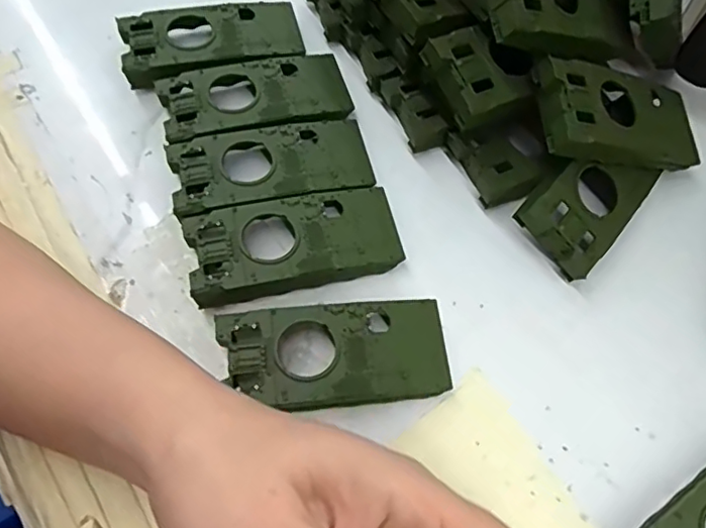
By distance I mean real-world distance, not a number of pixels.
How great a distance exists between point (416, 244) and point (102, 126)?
19.3 cm

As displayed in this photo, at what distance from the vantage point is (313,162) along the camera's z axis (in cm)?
31.3

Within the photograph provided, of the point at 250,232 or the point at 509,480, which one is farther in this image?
the point at 250,232

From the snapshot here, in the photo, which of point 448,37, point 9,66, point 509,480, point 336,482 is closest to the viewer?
point 336,482

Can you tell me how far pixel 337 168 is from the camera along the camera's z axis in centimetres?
31.3

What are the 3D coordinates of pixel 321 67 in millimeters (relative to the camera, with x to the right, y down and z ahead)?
(-19, -118, 350)

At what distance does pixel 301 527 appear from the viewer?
0.150 metres

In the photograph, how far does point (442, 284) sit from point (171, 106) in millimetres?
179

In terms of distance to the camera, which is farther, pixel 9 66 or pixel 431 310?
pixel 9 66

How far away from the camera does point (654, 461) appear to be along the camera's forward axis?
0.860 ft

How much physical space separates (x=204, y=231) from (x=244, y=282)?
35 mm

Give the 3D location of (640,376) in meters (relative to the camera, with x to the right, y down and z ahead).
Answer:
(0.141, 0.055, 0.281)

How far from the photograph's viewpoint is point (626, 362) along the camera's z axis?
0.285m

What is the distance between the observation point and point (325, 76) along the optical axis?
1.133 feet

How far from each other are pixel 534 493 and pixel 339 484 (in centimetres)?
13.3

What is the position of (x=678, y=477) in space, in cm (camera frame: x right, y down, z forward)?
(14.7, 9.6, 25.8)

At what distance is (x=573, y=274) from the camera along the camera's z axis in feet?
0.953

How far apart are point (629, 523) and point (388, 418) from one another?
113mm

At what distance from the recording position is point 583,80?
28.0 centimetres

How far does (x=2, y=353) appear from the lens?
21.3cm

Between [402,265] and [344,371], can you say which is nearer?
[344,371]

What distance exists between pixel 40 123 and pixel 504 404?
0.298 metres

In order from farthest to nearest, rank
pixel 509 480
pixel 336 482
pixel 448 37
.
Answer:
pixel 448 37
pixel 509 480
pixel 336 482
